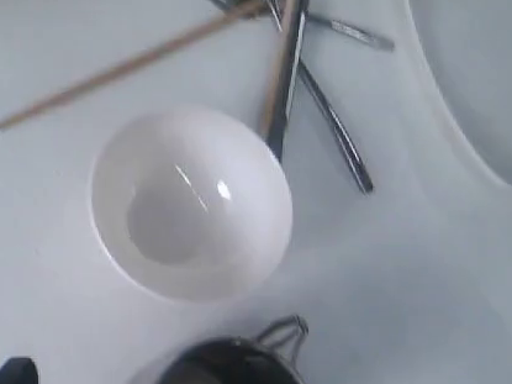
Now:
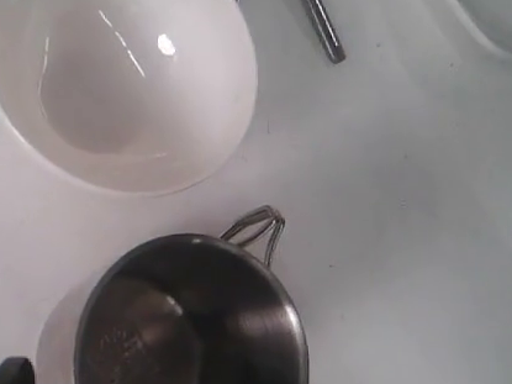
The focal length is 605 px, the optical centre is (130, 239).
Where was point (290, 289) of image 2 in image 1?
[317, 379]
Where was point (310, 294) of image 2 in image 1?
out of view
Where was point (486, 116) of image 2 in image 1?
[499, 239]
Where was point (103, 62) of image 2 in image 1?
[174, 195]
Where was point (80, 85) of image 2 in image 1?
[157, 213]
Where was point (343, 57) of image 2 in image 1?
[371, 187]
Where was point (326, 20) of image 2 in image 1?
[358, 160]
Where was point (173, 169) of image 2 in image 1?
[223, 284]
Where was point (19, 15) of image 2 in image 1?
[116, 168]
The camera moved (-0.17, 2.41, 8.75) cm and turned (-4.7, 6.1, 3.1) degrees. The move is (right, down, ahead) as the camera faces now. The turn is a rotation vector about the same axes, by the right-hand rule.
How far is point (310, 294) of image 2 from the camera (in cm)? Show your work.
In image 1: out of view, so can't triangulate
Depth ≈ 29.6 cm
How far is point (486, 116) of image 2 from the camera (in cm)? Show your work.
In image 1: (499, 239)
Lens distortion: small
With the camera's turn undone = (499, 239) rotated by (4.7, -6.1, -3.1) degrees = (415, 173)
Parallax in x = 415 − 486 = -71 px
Pixels from centre = 415 − 130 = 285 px
Depth = (focal length × move right − pixels from centre × move ahead) ÷ parallax = (605 × (-0.17) − 285 × 8.75) ÷ (-71) = (-102.85 − 2493.75) ÷ (-71) = -2596.6 ÷ (-71) = 36.6 cm
